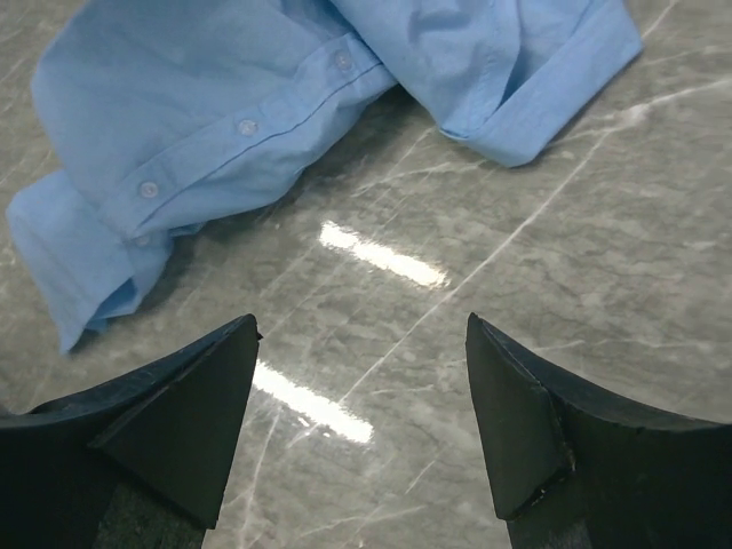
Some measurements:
Q: how far are the fingertips from the blue cloth located at x=187, y=111, in centimeters? Reply in plain English.
The gap between the jaw tips and the blue cloth located at x=187, y=111 is about 25.6 centimetres.
what's the side-to-side gap from the fingers to the sleeve located at x=501, y=71
In centimeters, please. Reply in plain English.
In the left-right direction, the sleeve located at x=501, y=71 is displaced from the claw by 9.2 centimetres right.
Would the sleeve located at x=501, y=71 remain out ahead of the end effector after it moves 40 centimetres forward? Yes or no?
No
